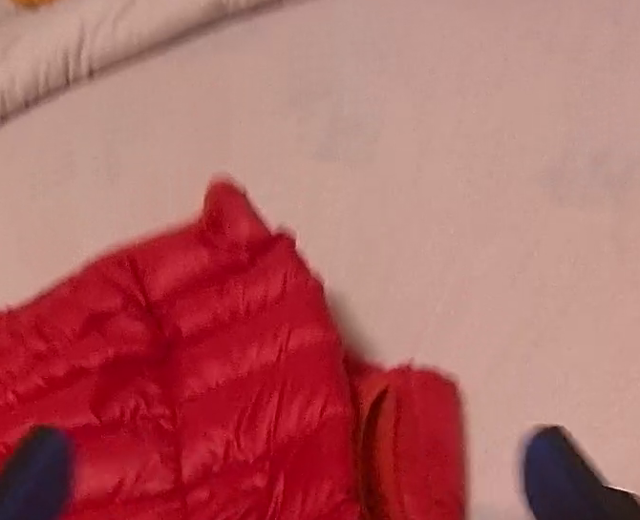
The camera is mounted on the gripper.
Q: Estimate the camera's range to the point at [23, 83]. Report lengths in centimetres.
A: 68.6 cm.
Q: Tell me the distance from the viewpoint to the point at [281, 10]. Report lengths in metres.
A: 0.683 m.
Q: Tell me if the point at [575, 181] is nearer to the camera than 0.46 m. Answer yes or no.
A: Yes.
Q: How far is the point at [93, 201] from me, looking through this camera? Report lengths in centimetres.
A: 50.1 cm.
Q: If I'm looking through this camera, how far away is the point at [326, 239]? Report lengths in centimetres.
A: 39.0 cm.
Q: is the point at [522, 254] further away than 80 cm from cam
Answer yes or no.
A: No.
